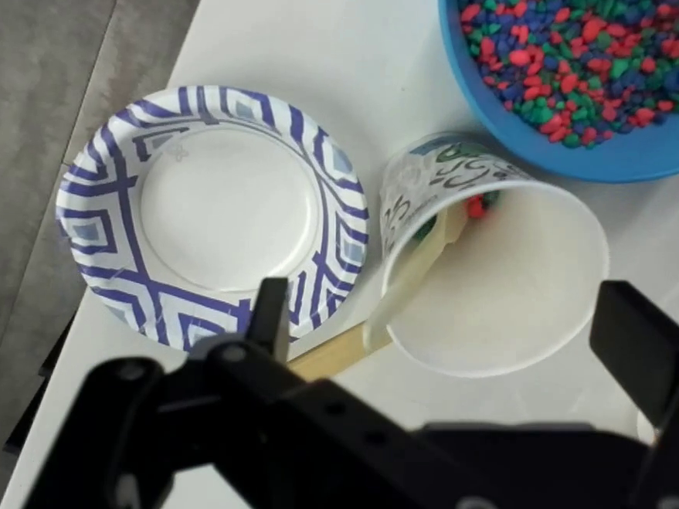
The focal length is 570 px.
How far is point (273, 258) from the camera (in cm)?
32.8
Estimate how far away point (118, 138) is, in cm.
26.2
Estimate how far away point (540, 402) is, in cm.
40.7
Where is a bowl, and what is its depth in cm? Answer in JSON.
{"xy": [617, 164], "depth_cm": 25.9}
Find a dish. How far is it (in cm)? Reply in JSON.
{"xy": [230, 207], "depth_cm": 31.6}
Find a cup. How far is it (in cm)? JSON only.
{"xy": [515, 293], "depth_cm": 26.9}
